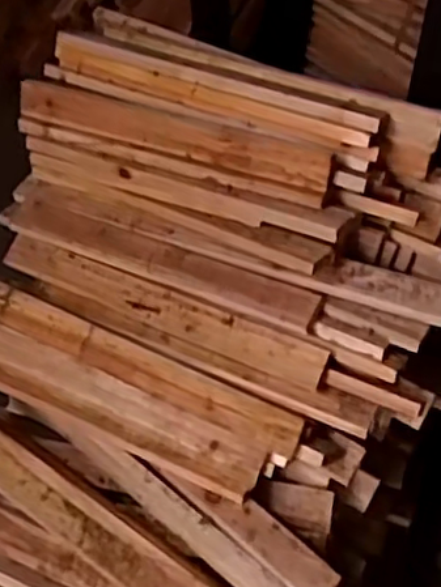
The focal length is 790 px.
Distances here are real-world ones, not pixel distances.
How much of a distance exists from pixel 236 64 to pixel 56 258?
15.34 inches

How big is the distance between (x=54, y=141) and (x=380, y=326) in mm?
557

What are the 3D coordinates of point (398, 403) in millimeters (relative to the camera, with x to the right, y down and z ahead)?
(220, 135, 997)

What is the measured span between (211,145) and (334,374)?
0.350m

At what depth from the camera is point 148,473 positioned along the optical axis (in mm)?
1062

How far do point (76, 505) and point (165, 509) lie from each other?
119mm

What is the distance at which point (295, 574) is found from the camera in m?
0.967

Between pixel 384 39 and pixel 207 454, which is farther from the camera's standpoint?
pixel 384 39

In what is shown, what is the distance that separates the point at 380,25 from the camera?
1964mm

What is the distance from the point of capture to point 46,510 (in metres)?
1.084

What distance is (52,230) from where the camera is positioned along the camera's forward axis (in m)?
1.190

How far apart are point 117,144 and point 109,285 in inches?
8.10

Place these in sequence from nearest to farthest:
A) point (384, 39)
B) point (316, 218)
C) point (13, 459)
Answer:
point (316, 218), point (13, 459), point (384, 39)

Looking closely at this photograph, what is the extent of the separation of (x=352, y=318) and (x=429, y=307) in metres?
0.098

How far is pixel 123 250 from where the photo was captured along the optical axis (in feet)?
3.734

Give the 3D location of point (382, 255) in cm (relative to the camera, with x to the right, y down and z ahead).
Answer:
(23.1, -5.5, 112.8)

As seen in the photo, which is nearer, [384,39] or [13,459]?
[13,459]

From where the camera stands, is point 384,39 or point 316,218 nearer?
point 316,218

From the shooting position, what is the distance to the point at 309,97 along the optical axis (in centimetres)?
106.3

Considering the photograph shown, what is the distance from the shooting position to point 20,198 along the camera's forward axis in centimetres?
127.0

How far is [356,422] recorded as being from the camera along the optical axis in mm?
994

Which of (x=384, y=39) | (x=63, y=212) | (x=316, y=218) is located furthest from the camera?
(x=384, y=39)

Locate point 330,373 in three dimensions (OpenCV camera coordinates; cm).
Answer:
(13.9, 10.0, 101.5)
